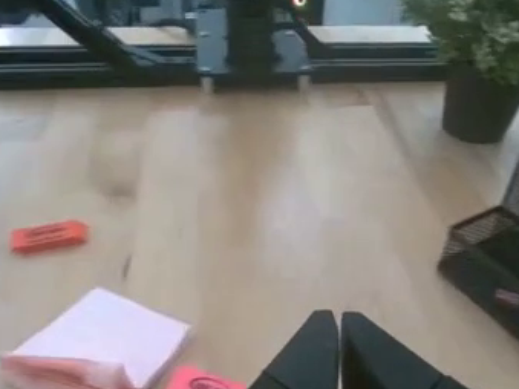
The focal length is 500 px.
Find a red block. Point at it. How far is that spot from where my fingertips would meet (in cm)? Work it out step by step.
Where the fingertips would meet: at (342, 340), depth ~ 10.9 cm
Red block: at (48, 235), depth ~ 35.0 cm
Ahead = object depth - fingertip depth = 35.0 - 10.9 = 24.1 cm
Right of the fingertips ~ -18.5 cm
Down from the fingertips ~ -3.3 cm
Straight-line distance = sqrt(ahead**2 + right**2 + down**2) = sqrt(24.1**2 + (-18.5)**2 + (-3.3)**2) = 30.6 cm
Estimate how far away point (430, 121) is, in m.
0.52
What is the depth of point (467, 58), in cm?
39.7
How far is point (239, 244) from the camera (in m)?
0.36
